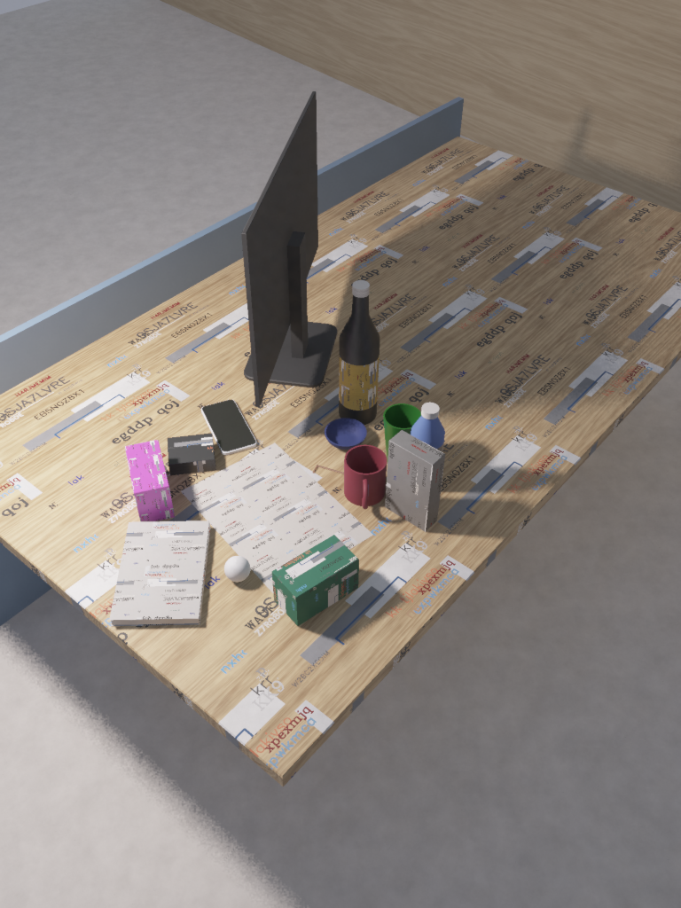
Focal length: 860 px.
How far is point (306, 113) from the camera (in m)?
1.70
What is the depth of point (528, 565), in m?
2.23
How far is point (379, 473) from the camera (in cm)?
150.6
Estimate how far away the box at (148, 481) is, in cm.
152.9
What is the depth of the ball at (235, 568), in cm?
138.9
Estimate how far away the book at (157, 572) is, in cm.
144.4
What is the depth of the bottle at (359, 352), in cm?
158.8
